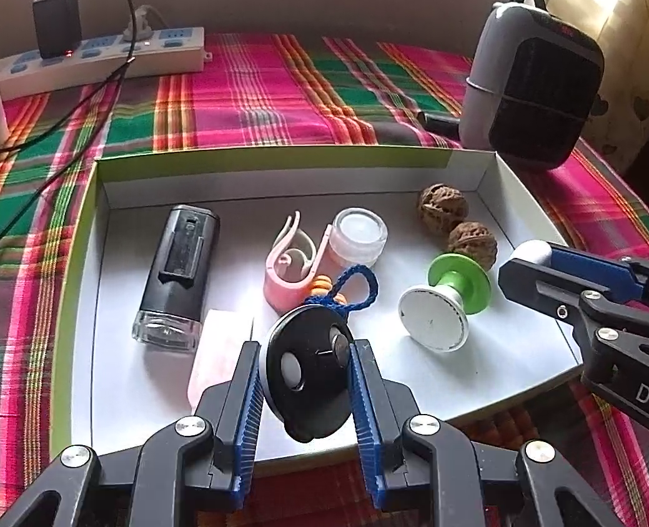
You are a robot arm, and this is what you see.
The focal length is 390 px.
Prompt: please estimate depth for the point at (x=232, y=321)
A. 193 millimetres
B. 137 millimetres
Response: B

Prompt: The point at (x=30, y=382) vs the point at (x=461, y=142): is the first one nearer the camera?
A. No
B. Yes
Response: B

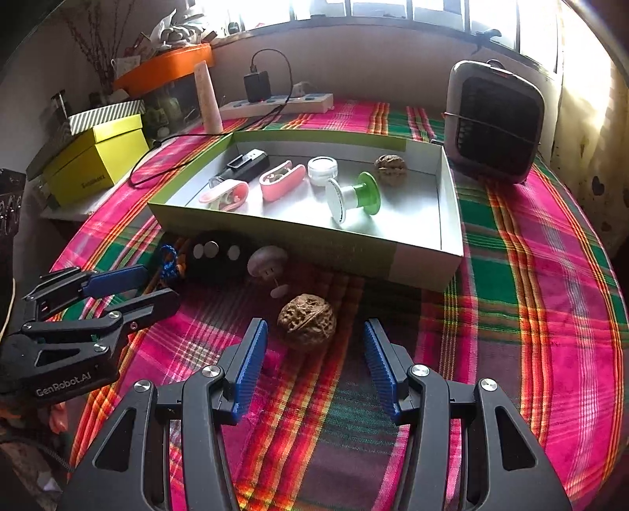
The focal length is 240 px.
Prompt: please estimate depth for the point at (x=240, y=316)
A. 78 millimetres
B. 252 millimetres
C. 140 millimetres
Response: C

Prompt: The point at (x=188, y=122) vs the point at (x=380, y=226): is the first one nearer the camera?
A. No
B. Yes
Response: A

